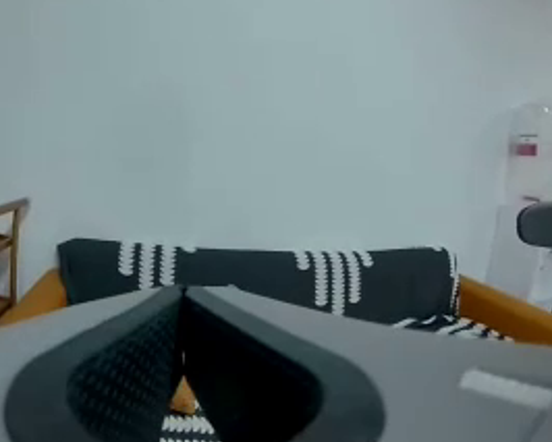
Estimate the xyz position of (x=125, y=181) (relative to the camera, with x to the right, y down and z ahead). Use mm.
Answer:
(-476, -112, 924)

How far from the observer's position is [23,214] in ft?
2.685

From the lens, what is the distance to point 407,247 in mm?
1401

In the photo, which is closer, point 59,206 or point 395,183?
point 59,206

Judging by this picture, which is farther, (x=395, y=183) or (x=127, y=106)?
(x=395, y=183)

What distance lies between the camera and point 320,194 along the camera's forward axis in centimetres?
119.1

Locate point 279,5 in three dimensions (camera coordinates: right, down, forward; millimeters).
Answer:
(49, -745, 950)

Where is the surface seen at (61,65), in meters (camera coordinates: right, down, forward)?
(-0.661, -0.469, 0.739)

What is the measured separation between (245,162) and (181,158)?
221 millimetres

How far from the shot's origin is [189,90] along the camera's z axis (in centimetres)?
92.2

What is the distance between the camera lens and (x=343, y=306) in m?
1.217

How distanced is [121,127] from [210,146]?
0.302 meters

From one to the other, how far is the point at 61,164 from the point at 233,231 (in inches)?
24.66

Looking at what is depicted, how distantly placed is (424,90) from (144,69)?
112.7 centimetres

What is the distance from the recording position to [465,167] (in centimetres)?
142.3

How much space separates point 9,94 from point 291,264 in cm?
113.3

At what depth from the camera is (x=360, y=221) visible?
4.205ft

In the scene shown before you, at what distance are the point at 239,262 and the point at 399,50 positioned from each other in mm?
1032

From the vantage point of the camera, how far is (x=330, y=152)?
1.162m

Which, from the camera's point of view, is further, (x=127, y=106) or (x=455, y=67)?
(x=455, y=67)

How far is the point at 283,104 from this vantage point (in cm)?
105.1
